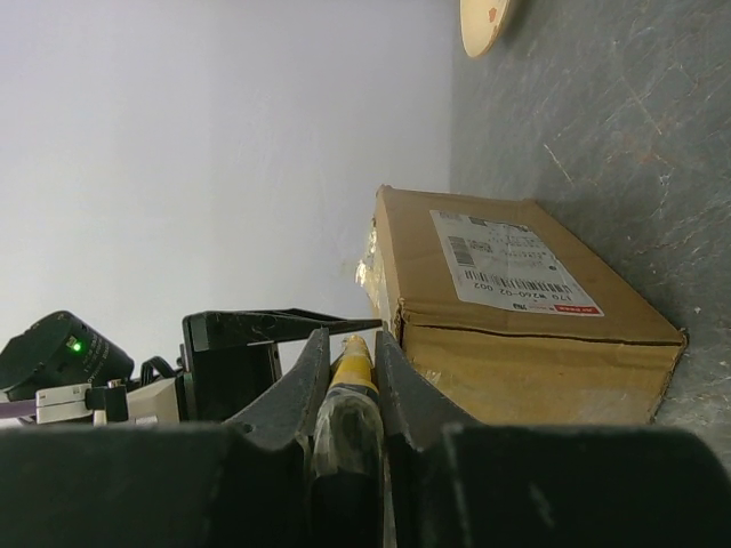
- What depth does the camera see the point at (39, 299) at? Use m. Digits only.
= 0.781
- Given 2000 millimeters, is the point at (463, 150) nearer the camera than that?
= yep
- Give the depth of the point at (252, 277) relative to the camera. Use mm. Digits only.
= 785
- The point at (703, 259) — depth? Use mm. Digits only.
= 200
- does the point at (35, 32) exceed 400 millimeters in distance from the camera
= yep
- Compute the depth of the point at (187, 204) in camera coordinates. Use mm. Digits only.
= 776
